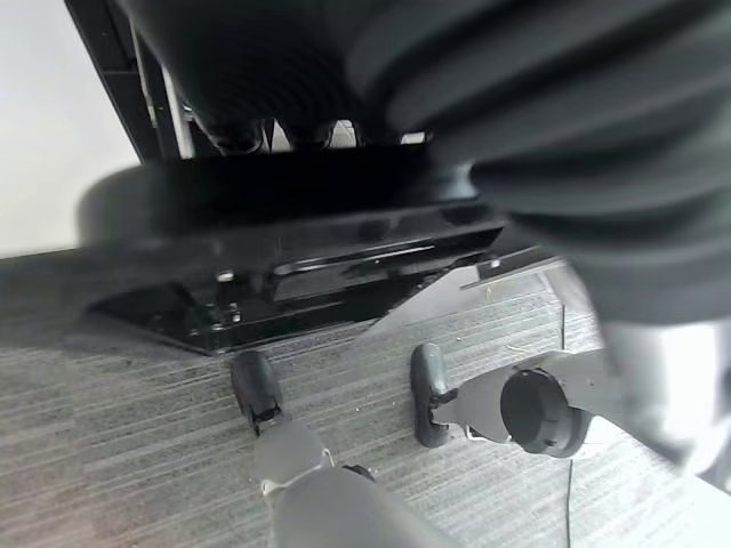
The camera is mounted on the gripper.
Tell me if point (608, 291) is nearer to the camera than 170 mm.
yep
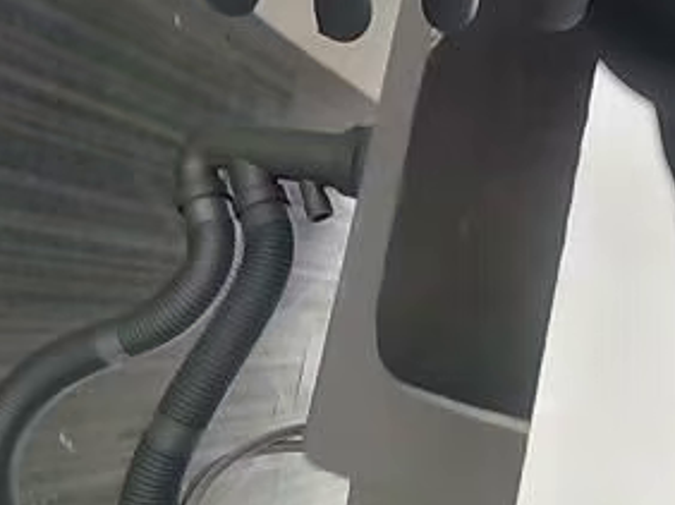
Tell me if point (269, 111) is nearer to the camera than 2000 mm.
yep
